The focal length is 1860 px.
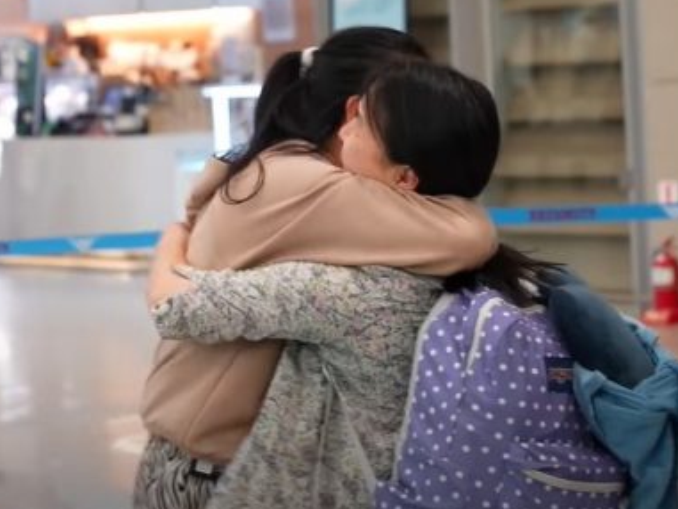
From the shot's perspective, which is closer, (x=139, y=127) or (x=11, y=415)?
(x=11, y=415)

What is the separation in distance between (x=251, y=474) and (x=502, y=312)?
0.38 metres

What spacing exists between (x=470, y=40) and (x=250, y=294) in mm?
6857

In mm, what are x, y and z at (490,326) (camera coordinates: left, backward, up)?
(-187, -2301, -89)

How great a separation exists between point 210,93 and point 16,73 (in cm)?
1085

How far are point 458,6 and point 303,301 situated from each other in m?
6.81

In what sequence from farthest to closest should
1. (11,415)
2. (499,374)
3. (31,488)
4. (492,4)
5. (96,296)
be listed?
(96,296)
(492,4)
(11,415)
(31,488)
(499,374)

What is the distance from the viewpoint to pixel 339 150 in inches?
97.3

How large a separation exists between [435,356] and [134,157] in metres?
9.97

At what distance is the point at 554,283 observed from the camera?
2.47 meters

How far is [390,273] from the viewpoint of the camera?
93.2 inches

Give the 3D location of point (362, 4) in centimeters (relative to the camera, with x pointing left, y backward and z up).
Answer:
(-11, -883, 119)

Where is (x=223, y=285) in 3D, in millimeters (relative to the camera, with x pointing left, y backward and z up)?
(143, -2307, -39)

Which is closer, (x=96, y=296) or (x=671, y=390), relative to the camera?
(x=671, y=390)

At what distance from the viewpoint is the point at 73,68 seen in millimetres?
11744

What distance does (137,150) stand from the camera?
12.0 metres

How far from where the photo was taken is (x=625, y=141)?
881 centimetres

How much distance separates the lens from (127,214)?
1313 cm

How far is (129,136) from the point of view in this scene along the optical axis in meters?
11.9

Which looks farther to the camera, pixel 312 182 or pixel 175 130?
pixel 175 130

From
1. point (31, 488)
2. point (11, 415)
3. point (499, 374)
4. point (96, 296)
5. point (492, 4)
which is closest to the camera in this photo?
point (499, 374)

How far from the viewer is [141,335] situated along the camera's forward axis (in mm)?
9151

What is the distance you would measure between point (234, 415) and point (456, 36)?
6756 mm
